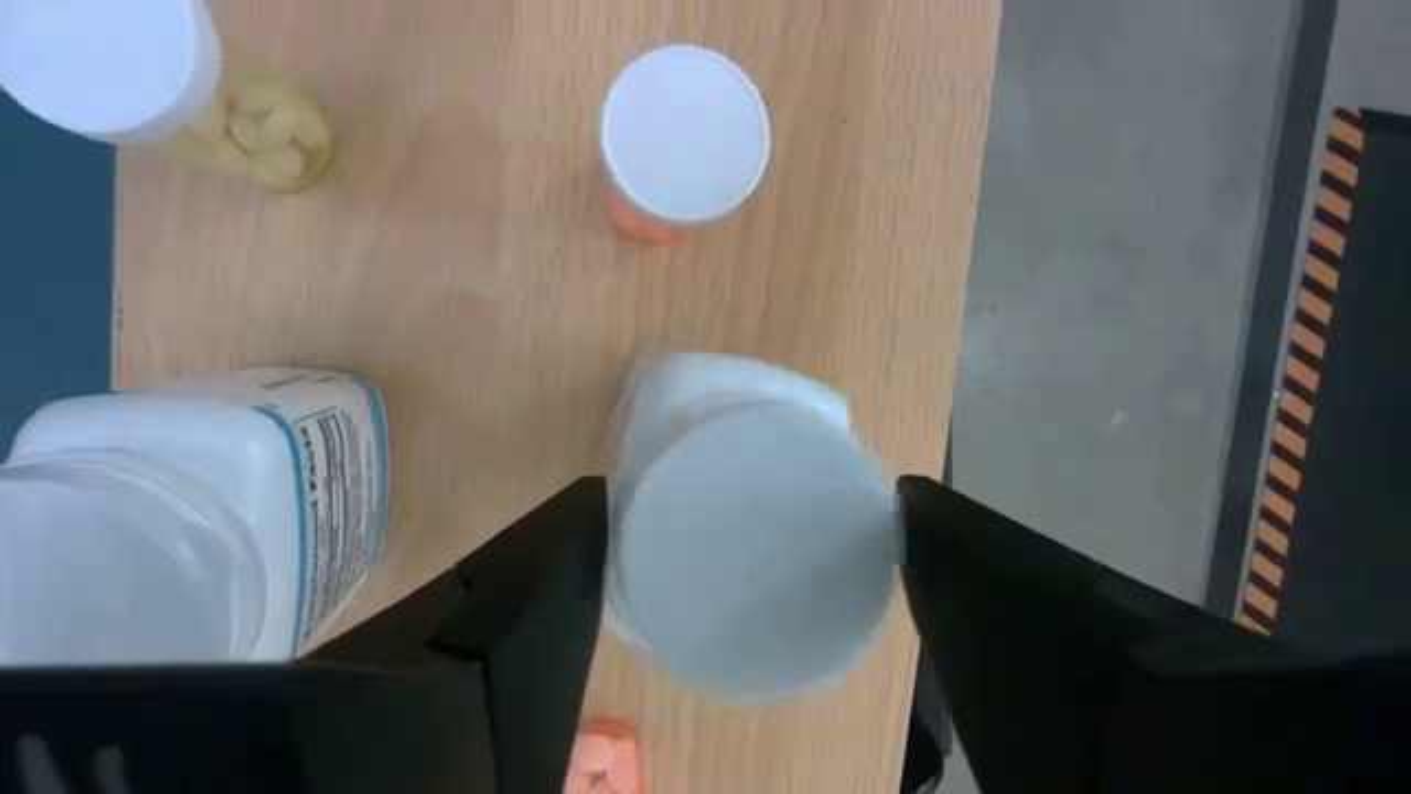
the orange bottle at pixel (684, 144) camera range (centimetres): 10.8
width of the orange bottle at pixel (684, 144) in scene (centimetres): 2.6
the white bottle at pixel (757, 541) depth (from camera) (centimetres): 9.4
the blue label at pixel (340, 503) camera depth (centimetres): 13.1
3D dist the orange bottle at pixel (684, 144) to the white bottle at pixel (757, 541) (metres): 0.059
